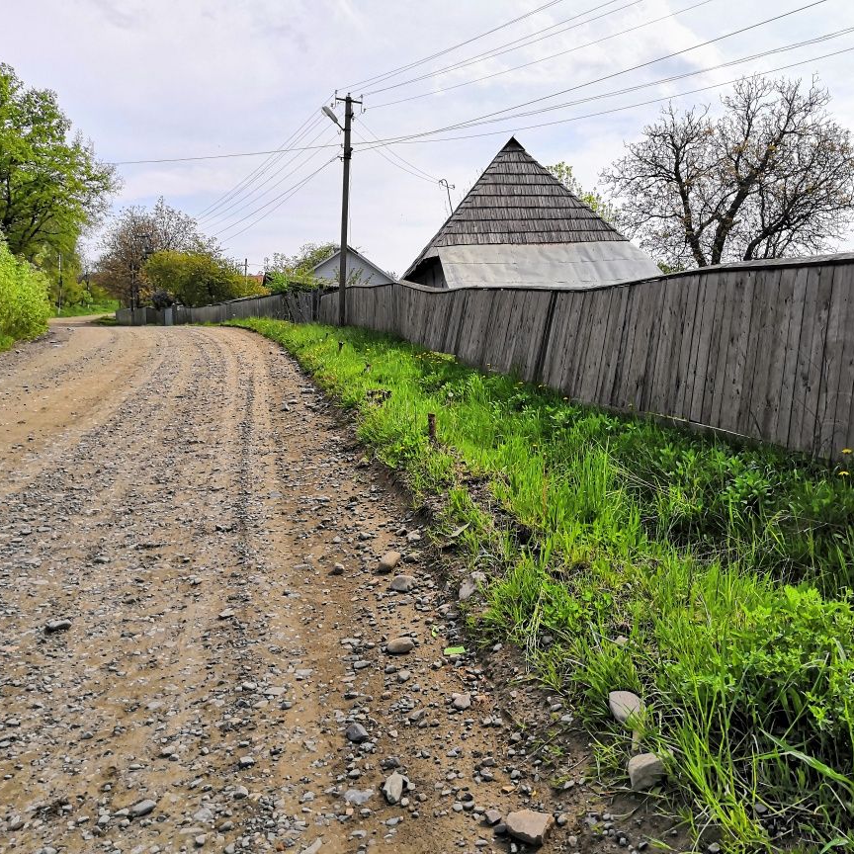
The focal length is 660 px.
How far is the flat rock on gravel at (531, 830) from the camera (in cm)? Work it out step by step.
Edges: (503, 822), (553, 822)
True size ≈ 17.0 cm
Apparent size = 553 − 503 = 50 px
Distance from the camera = focal length × true size ÷ apparent size = 660 × 17.0 ÷ 50 = 224.4 cm
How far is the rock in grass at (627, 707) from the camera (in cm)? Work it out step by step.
Edges: (608, 705), (643, 705)
True size ≈ 13.5 cm
Apparent size = 643 − 608 = 35 px
Distance from the camera = focal length × true size ÷ apparent size = 660 × 13.5 ÷ 35 = 254.6 cm
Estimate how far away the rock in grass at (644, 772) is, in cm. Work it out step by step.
Edges: (646, 753), (646, 790)
True size ≈ 12.9 cm
Apparent size = 790 − 753 = 37 px
Distance from the camera = focal length × true size ÷ apparent size = 660 × 12.9 ÷ 37 = 230.1 cm
